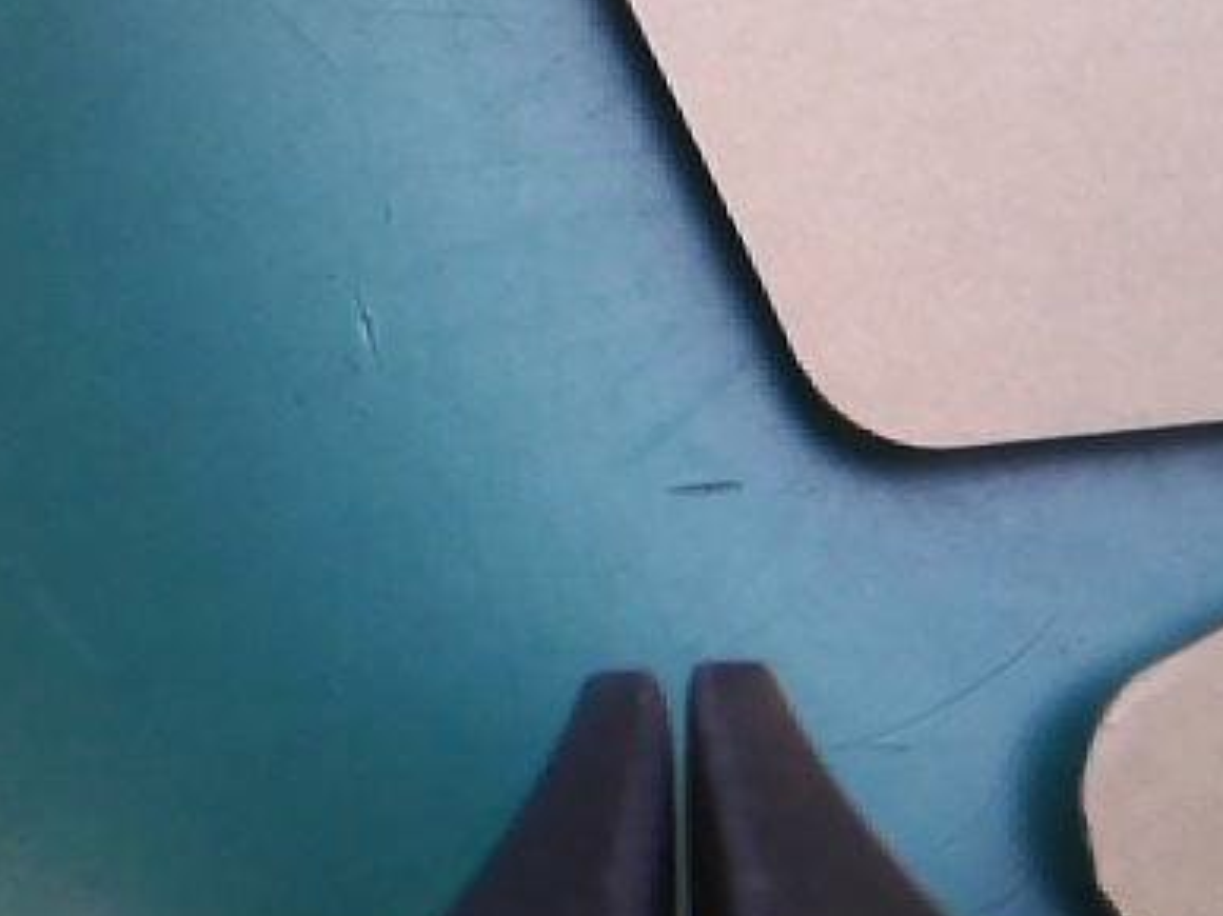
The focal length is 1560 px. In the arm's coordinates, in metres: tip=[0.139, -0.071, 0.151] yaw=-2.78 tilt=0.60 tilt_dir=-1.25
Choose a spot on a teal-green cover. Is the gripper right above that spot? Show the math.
Teal-green cover: at (143, 326)
Going straight down, the gripper lands at: (661, 772)
Error right in the image ≈ -0.069 m
Error up in the image ≈ 0.060 m
Image right, in the arm's axes = (cos(yaw), sin(yaw)) = (cos(-2.78), sin(-2.78)) = (-0.935, -0.354)
Image up, in the arm's axes = (-sin(yaw), cos(yaw)) = (0.354, -0.935)
Move = error right × image right + error up × image up = -0.069 × (-0.935, -0.354) + 0.060 × (0.354, -0.935) = (0.086, -0.032) m
New position = tip + move = (0.139, -0.071) + (0.086, -0.032) = (0.225, -0.103) m
Distance to move = √(0.086² + (-0.032)²) = 0.092 m
Lined up (within 0.02 m)? 0.092 ≥ 0.02, so no
